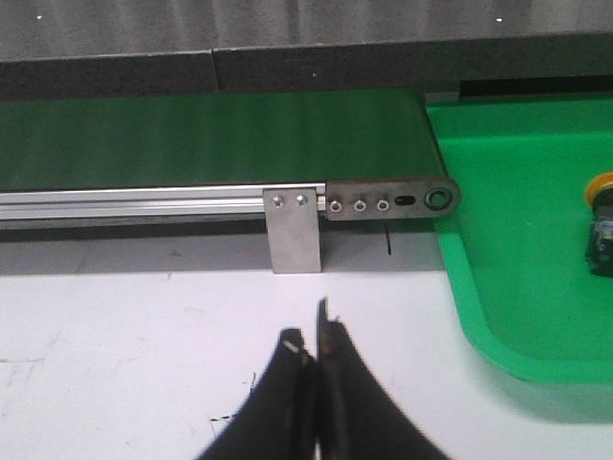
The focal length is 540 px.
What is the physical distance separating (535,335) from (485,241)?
0.297ft

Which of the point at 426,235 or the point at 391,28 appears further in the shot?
the point at 391,28

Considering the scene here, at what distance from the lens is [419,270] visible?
36.4cm

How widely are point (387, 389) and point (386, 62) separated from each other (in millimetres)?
303

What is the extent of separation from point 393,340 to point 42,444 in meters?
0.19

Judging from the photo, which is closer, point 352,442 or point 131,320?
point 352,442

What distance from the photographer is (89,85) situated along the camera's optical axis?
50.0 cm

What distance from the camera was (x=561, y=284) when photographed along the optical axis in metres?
0.34

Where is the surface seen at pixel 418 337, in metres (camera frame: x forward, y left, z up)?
(0.318, -0.065, -0.062)

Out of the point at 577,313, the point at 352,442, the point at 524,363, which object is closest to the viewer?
the point at 352,442

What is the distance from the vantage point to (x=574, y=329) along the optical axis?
315 mm

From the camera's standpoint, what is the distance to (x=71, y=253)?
1.326 ft

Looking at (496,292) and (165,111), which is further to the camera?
(165,111)

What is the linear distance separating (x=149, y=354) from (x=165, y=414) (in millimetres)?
44

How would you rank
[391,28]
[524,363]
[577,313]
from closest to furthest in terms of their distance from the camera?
1. [524,363]
2. [577,313]
3. [391,28]

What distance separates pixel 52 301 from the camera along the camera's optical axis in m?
0.36

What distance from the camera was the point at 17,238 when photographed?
421 mm

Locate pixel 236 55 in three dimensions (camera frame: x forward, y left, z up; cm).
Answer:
(48.4, 6.3, 15.6)

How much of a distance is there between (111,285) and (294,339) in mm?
292

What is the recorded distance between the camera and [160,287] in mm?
368

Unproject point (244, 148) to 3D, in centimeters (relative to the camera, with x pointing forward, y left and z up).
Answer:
(37.4, 4.3, 5.6)

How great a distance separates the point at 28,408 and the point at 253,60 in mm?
329

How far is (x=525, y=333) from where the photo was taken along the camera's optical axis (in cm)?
31.4
